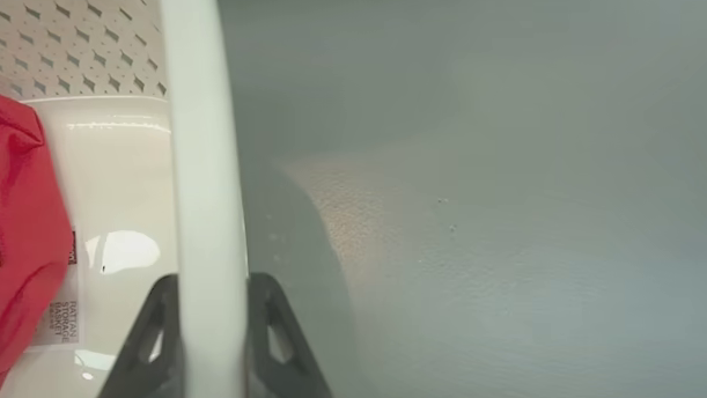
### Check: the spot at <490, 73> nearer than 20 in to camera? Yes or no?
Yes.

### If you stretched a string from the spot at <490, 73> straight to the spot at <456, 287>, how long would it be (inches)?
3.4 in.

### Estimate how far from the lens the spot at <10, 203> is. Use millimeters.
214 mm.

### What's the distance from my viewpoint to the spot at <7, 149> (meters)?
0.217 m.

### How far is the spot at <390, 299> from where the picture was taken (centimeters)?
23.2 cm.

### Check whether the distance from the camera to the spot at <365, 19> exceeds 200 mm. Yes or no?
Yes.

